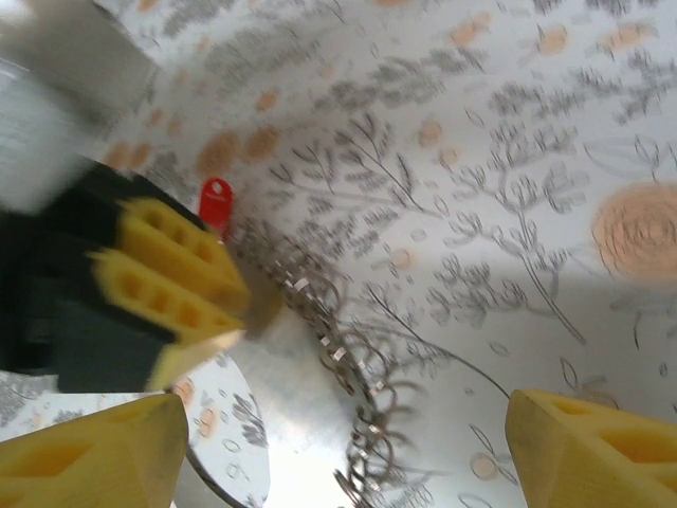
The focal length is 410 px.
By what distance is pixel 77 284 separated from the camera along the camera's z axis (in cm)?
12.7

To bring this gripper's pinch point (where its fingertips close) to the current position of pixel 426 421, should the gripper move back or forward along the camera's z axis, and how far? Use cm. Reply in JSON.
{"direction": "forward", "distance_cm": 6.7}

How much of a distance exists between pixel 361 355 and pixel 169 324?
83 millimetres

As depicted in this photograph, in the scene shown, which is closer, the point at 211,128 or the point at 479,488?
the point at 479,488

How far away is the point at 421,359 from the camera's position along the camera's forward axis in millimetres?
171

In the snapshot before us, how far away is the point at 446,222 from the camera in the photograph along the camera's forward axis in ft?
0.614

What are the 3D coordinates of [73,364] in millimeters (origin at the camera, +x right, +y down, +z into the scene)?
(-92, 38, 140)

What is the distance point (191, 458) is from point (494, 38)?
0.266 metres

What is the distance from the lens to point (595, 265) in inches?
5.93

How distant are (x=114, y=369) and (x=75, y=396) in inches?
7.12

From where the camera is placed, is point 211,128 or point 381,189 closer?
point 381,189

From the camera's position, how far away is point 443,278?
178 mm

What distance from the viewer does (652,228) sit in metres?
0.146

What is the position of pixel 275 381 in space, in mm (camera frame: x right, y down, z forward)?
(-32, 63, 203)

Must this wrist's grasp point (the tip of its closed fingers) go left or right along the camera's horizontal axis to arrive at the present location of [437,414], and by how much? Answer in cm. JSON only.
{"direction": "right", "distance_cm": 3.6}

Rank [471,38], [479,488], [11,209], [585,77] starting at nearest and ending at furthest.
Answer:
[11,209], [479,488], [585,77], [471,38]

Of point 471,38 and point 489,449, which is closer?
point 489,449

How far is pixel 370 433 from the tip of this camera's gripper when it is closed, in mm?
87

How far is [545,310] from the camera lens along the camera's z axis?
0.154 metres

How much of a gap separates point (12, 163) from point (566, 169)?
0.611 ft

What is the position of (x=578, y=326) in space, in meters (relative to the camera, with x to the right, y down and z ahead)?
(0.085, 0.026, 0.146)

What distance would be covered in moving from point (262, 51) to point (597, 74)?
23.5cm

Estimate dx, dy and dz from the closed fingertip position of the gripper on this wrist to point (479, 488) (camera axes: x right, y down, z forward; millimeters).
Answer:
(47, 47, 50)

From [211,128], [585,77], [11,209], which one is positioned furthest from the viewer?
[211,128]

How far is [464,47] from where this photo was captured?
0.716 ft

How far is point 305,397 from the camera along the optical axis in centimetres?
19.1

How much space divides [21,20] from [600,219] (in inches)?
7.13
